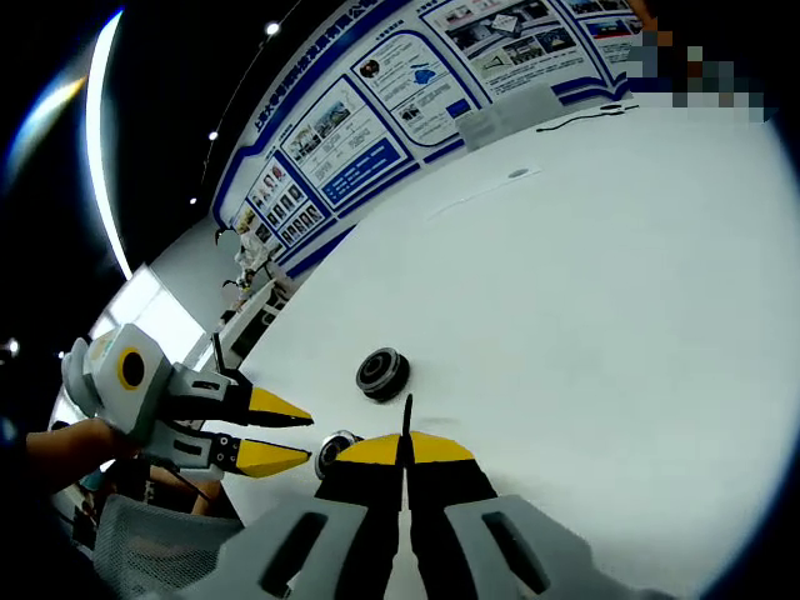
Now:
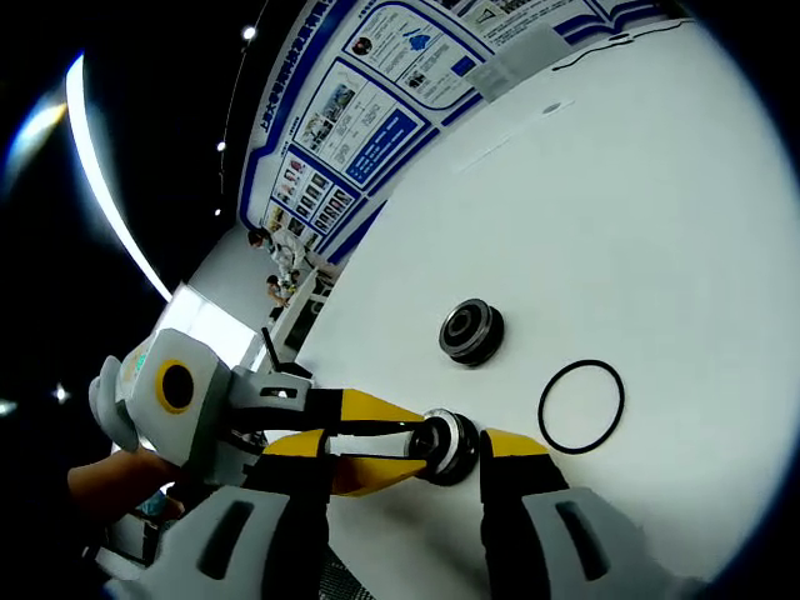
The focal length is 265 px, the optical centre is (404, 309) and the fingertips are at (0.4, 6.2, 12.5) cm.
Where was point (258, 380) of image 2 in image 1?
[192, 375]
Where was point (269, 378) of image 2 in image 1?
[202, 374]
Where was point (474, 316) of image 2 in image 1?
[385, 362]
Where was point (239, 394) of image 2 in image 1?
[175, 384]
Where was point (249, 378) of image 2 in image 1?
[185, 373]
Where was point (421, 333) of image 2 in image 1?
[347, 366]
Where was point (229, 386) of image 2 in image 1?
[169, 378]
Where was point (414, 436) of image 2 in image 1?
[323, 449]
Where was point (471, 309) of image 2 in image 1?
[384, 356]
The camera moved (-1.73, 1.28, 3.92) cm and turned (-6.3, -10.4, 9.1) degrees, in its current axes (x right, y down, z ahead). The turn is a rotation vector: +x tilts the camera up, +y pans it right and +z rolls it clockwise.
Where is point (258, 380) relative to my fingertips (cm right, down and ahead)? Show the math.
In image 1: (192, 375)
Lens distortion: too large to triangulate
Estimated depth ≈ 14.7 cm
Right of the camera ≈ -9.4 cm
Down from the camera ≈ 4.6 cm
Offset = (right, down, depth) - fingertips = (-9.4, 4.6, 14.7) - (0.4, 6.2, 12.5) = (-9.8, -1.6, 2.2) cm
Between the fingers? no
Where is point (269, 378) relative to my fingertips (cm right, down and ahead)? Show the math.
In image 1: (202, 374)
Lens distortion: too large to triangulate
Estimated depth ≈ 14.9 cm
Right of the camera ≈ -8.6 cm
Down from the camera ≈ 4.4 cm
Offset = (right, down, depth) - fingertips = (-8.6, 4.4, 14.9) - (0.4, 6.2, 12.5) = (-9.0, -1.8, 2.4) cm
Between the fingers? no
